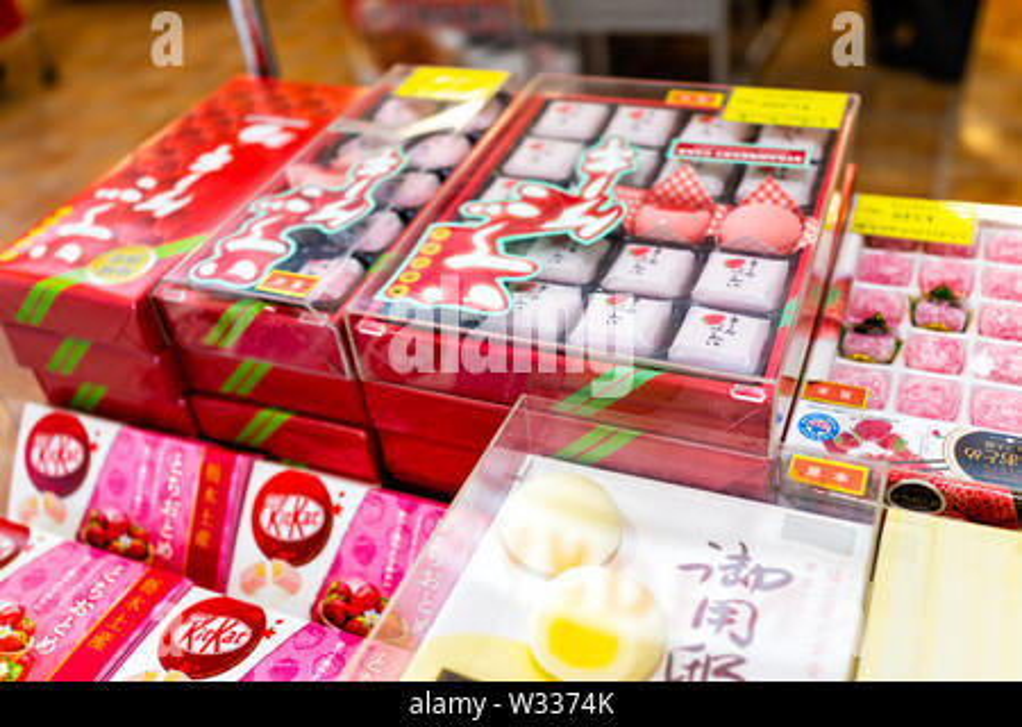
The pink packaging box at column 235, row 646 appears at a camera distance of 715 mm.
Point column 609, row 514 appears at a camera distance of 680 mm.
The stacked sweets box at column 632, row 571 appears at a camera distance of 664 mm.
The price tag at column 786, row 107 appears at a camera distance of 825 mm.
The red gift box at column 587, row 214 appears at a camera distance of 777 mm.
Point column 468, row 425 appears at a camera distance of 743 mm.
